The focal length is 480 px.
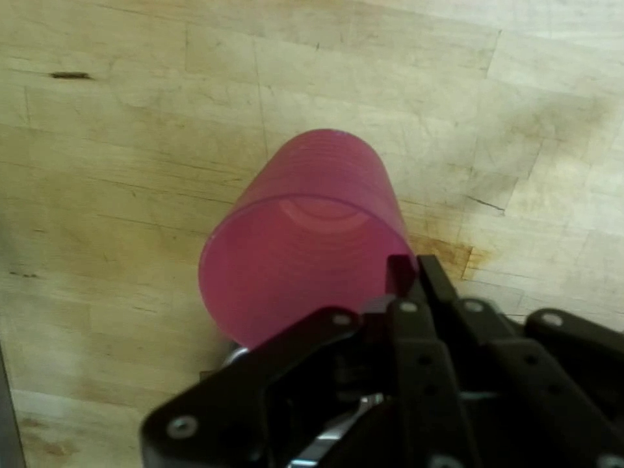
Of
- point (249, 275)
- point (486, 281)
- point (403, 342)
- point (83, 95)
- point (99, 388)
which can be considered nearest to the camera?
point (403, 342)

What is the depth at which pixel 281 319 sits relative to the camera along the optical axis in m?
0.17

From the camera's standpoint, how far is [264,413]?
0.09 m

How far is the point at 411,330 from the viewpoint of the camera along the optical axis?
0.12 meters

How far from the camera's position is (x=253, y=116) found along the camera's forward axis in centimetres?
25.3

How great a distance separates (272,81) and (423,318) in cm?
16.4

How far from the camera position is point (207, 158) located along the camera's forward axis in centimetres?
26.6

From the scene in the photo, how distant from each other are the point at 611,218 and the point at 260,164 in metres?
0.20

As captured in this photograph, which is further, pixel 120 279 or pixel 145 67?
pixel 120 279

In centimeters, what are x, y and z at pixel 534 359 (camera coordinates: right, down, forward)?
(4.6, 2.6, 9.6)

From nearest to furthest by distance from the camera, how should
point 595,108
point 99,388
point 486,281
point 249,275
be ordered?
point 249,275
point 595,108
point 486,281
point 99,388

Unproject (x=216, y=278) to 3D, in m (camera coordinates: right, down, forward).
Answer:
(-0.032, 0.015, 0.161)

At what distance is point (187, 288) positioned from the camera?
309 millimetres

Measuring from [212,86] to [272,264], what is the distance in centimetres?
11.2

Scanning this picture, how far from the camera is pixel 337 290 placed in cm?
18.7

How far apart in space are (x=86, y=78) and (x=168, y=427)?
8.76 inches

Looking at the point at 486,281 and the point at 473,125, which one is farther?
the point at 486,281

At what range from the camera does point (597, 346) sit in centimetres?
10.7

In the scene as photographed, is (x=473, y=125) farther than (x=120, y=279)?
No

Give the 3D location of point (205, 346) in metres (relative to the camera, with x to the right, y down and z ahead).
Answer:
(-0.073, 0.077, 0.330)

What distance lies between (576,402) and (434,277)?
2.62 inches

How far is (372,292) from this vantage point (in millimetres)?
181

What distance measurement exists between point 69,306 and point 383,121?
24.0cm
